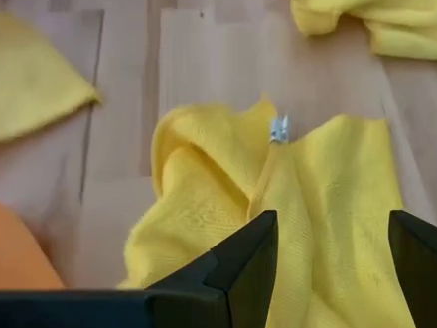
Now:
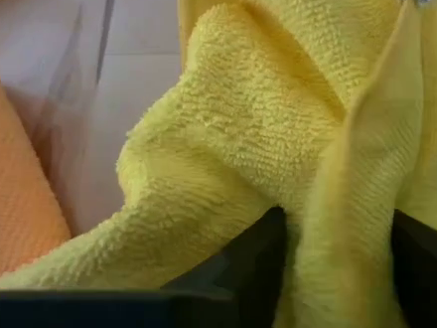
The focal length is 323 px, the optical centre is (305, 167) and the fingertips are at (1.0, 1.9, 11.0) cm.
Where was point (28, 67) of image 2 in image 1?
[27, 199]
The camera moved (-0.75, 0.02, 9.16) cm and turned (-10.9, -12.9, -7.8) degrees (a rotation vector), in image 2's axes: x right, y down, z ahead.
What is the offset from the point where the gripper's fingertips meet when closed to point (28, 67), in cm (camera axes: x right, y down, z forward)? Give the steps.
Same point in image 1: (27, 199)
Lens distortion: small
Corrected for the turn = (27, 199) rotated by (10.9, 12.9, 7.8) degrees = (135, 109)
Disparity in x = 135 - 28 = 107 px
Pixels from centre = 135 - 305 = -170 px
Depth = (focal length * move right - pixels from centre * move ahead) / disparity = (323 * (-0.75) - (-170) * 9.16) / 107 = (-242.25 - (-1557.2)) / 107 = 1314.95 / 107 = 12.3 cm
Right of the camera ≈ -10.7 cm
Down from the camera ≈ -3.9 cm
From the fingertips = (right, down, depth) - fingertips = (-10.7, -3.9, 12.3) - (1.0, 1.9, 11.0) = (-11.7, -5.8, 1.3) cm
Is that point where the fingertips would close? no
